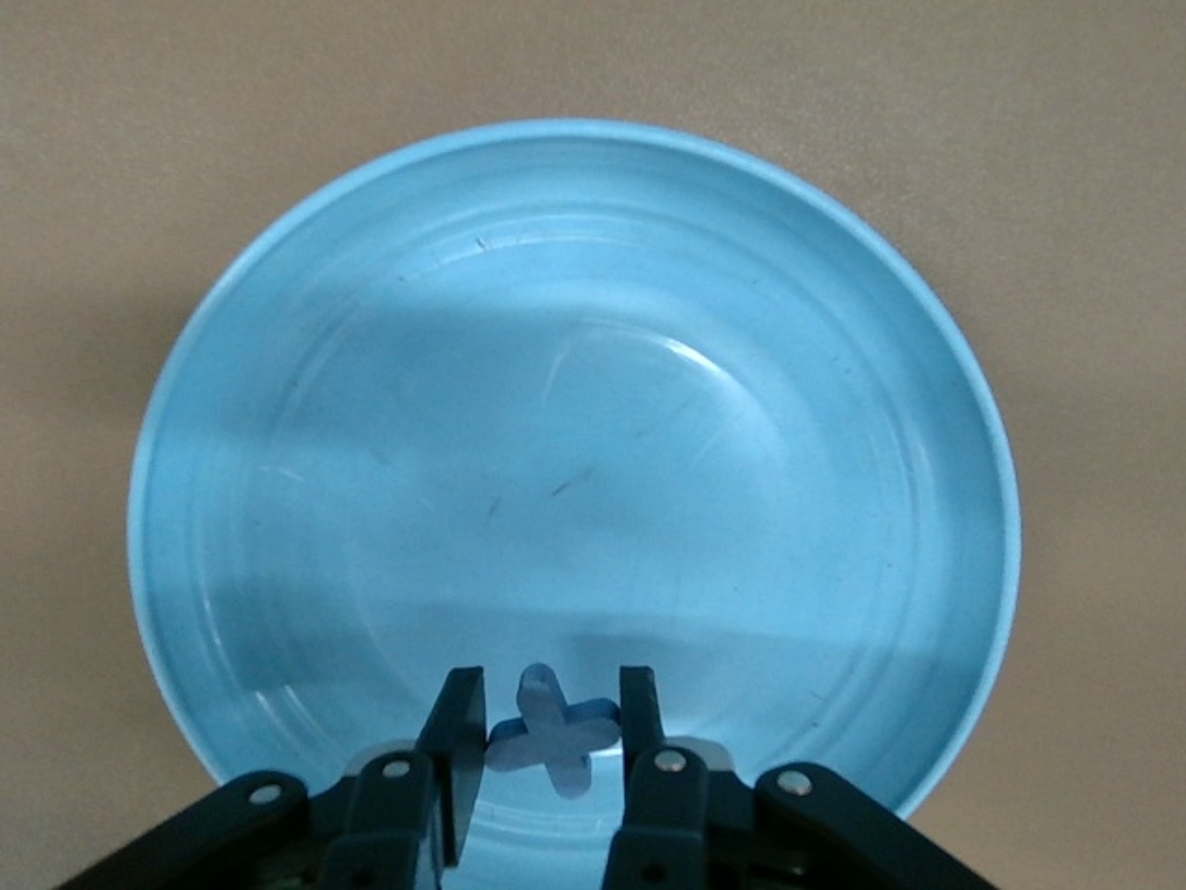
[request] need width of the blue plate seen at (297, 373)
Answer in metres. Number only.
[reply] 0.187
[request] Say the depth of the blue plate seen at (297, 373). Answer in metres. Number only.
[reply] 0.165
